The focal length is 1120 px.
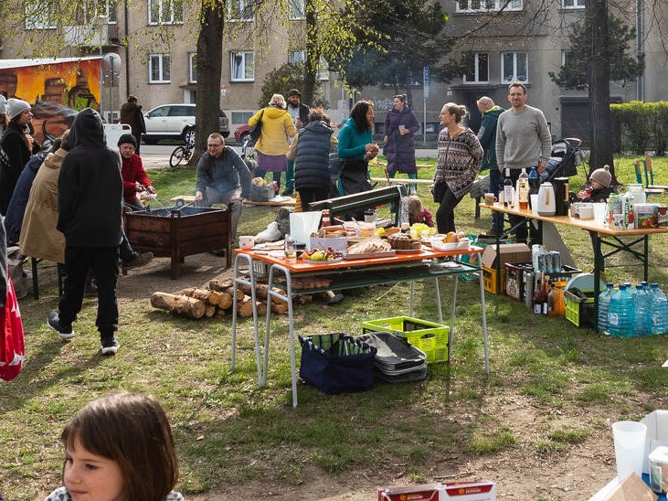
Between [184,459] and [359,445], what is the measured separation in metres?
0.99

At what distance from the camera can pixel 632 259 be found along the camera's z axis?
1236cm

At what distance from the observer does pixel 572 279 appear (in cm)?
964

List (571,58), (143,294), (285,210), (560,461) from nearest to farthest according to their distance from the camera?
(560,461), (143,294), (285,210), (571,58)

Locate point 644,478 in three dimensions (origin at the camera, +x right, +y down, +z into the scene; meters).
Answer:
(0.98, 0.72, 3.66)

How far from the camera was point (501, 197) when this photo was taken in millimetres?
11569

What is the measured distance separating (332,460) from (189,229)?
5.38 m

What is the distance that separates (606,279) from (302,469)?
5.84m

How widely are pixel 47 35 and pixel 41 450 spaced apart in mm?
15838

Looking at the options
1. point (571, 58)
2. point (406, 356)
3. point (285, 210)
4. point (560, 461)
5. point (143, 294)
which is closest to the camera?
point (560, 461)

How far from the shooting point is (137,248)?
11.4 m

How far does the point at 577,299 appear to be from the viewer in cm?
927

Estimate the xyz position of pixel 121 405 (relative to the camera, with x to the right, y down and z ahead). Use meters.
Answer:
(-0.54, 0.39, 2.80)

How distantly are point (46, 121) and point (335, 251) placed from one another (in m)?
4.37

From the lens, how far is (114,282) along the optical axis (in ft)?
27.7

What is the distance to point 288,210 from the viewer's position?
12638 mm

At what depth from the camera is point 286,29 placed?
25339 millimetres

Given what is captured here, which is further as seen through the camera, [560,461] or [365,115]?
[365,115]

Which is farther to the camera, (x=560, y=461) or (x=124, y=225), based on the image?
(x=124, y=225)

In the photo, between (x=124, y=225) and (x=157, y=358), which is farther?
(x=124, y=225)

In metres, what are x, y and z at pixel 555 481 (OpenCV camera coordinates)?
(1.10, 1.16, 5.77)

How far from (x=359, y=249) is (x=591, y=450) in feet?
7.36

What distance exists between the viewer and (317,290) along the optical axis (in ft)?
27.3
